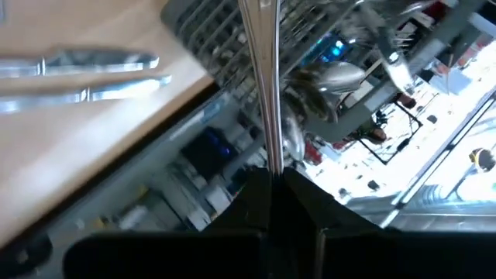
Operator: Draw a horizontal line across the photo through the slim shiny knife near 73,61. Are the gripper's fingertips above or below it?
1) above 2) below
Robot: 2)
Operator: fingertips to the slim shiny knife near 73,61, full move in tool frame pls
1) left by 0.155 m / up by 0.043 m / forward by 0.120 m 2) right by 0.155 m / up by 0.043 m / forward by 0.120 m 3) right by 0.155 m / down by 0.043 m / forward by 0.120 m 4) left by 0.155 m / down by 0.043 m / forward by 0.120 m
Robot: 1)
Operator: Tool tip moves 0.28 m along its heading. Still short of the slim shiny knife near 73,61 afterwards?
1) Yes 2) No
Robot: 2)
